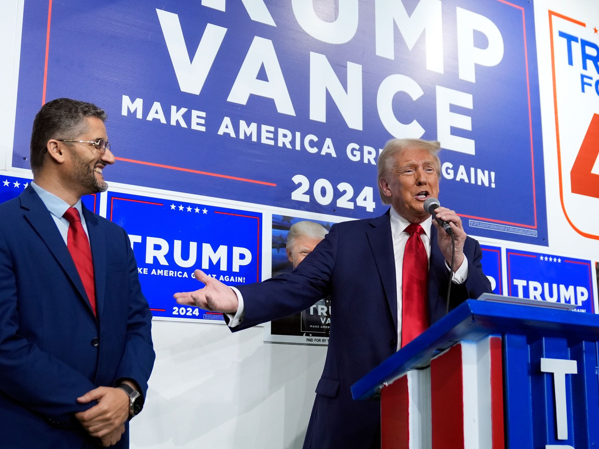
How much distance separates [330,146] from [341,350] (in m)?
1.28

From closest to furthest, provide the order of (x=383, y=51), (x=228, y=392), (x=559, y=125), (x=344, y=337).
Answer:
(x=344, y=337) < (x=228, y=392) < (x=383, y=51) < (x=559, y=125)

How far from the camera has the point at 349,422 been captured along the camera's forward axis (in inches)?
78.8

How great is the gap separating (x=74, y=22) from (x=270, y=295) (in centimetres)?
144

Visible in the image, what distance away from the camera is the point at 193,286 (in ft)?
8.60

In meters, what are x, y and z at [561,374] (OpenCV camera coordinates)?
(0.54, 0.31, 1.30)

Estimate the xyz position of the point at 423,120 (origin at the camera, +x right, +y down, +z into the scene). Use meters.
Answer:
(0.68, -0.58, 3.48)

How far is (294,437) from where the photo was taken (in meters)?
2.76

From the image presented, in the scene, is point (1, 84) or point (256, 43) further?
point (256, 43)

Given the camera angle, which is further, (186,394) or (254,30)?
(254,30)

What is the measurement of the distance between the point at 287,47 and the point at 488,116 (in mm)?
1373

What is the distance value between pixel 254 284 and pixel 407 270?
0.59 m

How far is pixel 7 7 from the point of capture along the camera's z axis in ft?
7.86

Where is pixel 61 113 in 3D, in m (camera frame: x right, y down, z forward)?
(-0.78, -0.36, 2.03)

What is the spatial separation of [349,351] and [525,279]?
74.0 inches

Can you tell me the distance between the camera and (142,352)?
191 cm

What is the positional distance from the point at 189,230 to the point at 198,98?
0.60 metres

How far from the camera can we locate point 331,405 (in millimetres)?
2054

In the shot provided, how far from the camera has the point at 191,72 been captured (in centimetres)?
277

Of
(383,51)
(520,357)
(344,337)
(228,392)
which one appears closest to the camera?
(520,357)

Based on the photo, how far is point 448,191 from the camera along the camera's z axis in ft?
11.3

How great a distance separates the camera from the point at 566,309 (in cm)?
134

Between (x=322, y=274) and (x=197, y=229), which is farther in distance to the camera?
(x=197, y=229)
